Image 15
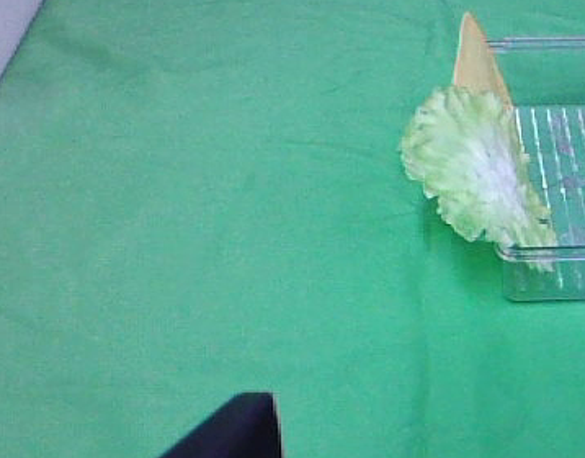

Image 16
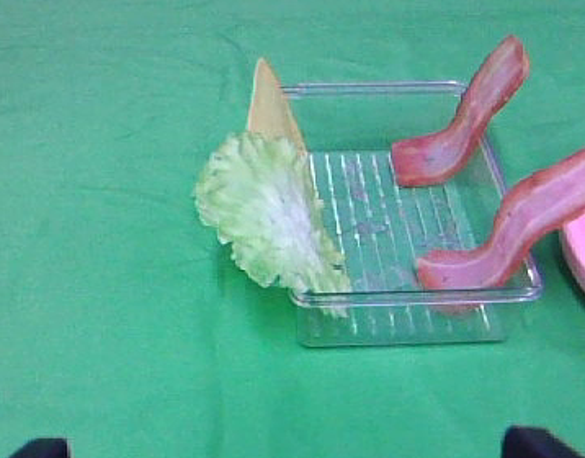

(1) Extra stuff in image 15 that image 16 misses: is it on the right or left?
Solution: left
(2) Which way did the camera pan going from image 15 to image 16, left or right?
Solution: right
